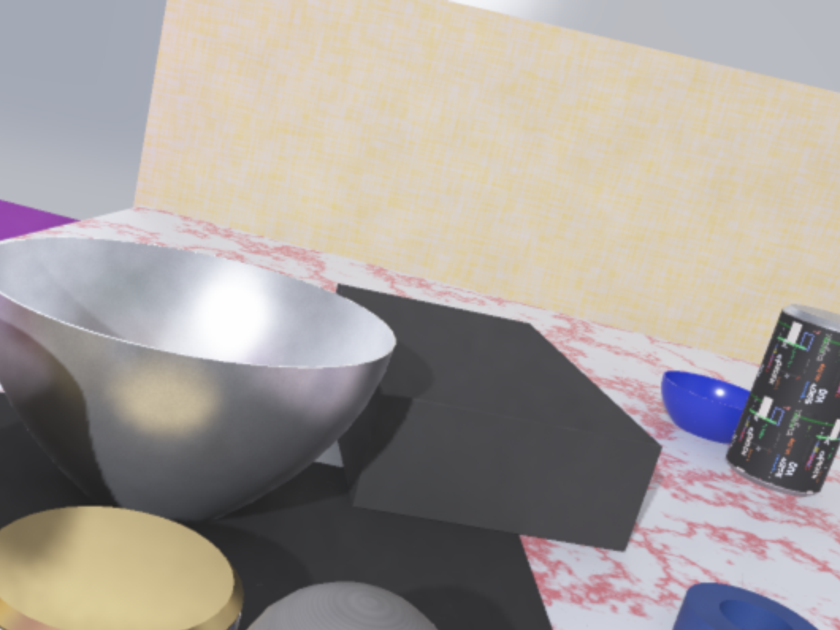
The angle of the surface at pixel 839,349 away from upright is 0 degrees.
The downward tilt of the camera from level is 12 degrees.
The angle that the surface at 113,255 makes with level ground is 85 degrees.
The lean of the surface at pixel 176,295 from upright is 16 degrees.
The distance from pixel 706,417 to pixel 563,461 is 299 millimeters.
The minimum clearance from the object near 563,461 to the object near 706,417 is 133 millimeters.
